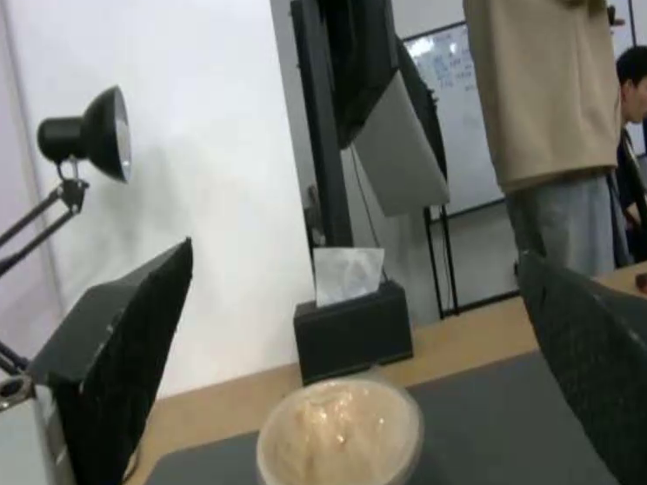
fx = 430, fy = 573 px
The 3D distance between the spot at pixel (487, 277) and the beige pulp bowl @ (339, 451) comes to 284 centimeters.
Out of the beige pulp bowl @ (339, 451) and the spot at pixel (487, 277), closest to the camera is the beige pulp bowl @ (339, 451).
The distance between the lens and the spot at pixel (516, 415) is 47 centimeters.
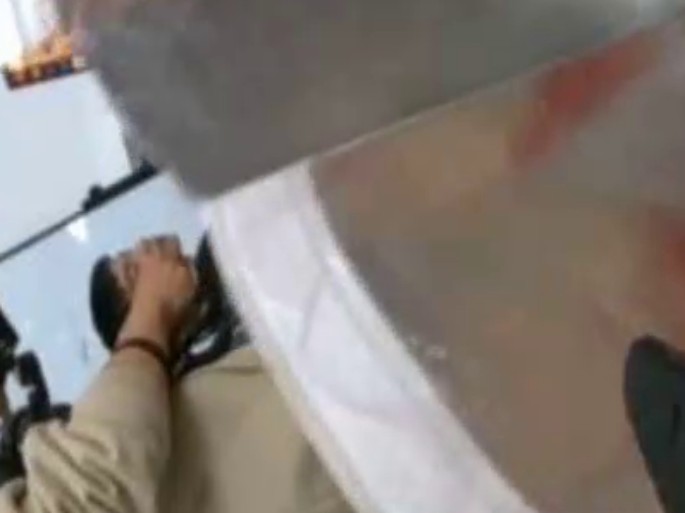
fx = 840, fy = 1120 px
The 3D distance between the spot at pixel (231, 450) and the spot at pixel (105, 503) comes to 14 centimeters.
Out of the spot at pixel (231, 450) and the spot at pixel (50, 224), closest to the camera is the spot at pixel (231, 450).
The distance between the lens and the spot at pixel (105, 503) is 86 centimeters.
